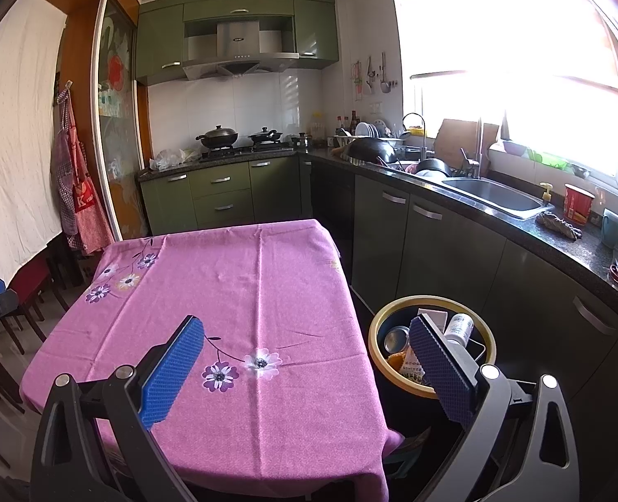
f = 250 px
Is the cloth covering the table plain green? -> No, it is pink with flowers.
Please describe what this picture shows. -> The picture shows a kitchen with dark green cabinets, a stove, a sink beneath a bright window, a cloth-covered table and a waste bin, with two gripper fingers in the foreground.
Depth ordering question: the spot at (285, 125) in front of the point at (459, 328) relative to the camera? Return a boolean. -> False
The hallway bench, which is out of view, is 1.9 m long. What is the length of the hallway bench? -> The hallway bench is 1.9 m long.
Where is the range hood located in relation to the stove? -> Above the stove.
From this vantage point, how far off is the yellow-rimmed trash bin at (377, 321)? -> 419 mm.
